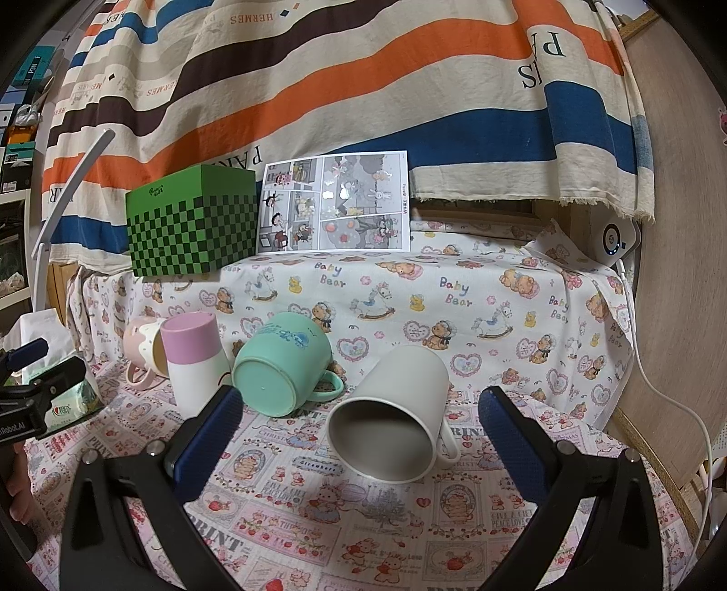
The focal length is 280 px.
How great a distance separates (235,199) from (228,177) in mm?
34

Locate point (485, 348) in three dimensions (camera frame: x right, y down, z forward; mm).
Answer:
(139, 46, 289)

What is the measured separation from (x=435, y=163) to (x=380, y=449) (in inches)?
13.54

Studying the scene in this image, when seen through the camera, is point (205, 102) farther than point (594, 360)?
Yes

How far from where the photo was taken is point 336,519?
0.513 feet

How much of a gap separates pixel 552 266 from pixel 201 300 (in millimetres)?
441

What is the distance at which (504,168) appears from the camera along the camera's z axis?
0.261 meters

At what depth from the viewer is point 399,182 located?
1.228 feet

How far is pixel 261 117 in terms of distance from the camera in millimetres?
369

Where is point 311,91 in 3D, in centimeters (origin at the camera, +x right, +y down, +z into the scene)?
(-7.7, -33.3, 33.2)

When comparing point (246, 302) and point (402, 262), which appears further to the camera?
point (246, 302)

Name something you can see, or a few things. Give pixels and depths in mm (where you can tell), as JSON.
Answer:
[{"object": "wooden panel", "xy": [672, 272]}, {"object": "mint mug", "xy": [282, 363], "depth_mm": 244}, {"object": "grey-white mug", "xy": [390, 414]}, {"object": "comic sheet", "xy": [334, 204], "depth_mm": 382}]

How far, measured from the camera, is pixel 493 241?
353 millimetres

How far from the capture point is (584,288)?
0.785 ft

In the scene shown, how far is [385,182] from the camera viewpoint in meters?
0.377

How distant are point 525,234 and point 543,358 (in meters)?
0.189

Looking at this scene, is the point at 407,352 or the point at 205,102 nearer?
the point at 407,352

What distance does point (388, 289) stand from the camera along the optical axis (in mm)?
285
